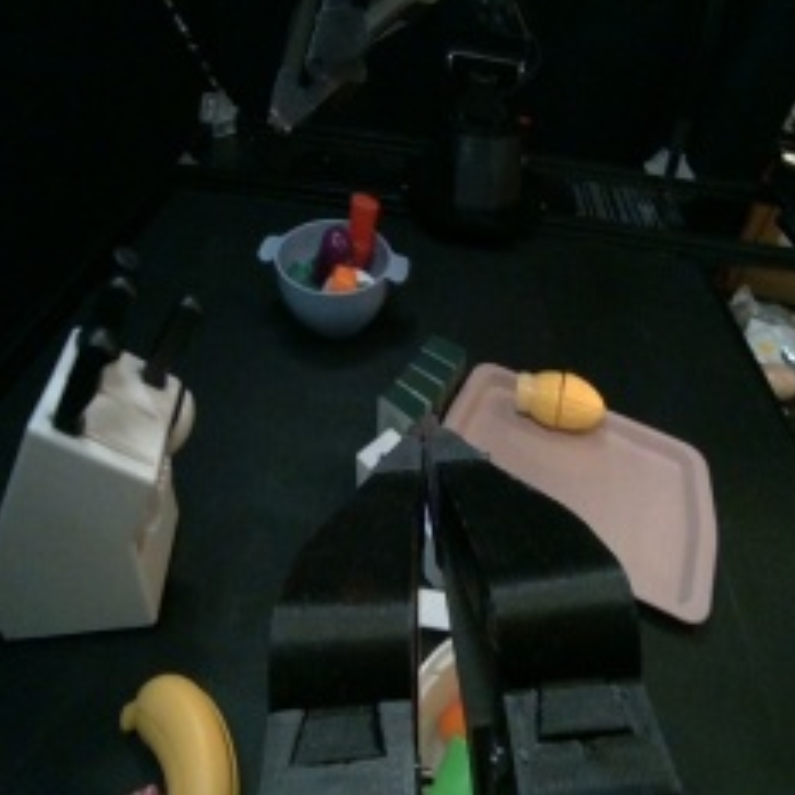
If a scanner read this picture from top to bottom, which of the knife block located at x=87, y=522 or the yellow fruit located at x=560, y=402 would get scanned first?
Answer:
the yellow fruit
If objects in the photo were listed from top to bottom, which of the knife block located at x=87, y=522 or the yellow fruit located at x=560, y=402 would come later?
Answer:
the knife block
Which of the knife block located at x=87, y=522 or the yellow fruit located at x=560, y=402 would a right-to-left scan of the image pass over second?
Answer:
the knife block
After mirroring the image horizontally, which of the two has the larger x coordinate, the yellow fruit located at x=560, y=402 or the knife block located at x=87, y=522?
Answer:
the knife block
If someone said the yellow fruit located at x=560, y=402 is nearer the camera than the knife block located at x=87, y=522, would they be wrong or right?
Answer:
wrong
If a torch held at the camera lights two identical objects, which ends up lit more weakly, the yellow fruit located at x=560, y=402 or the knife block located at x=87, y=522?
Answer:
the yellow fruit
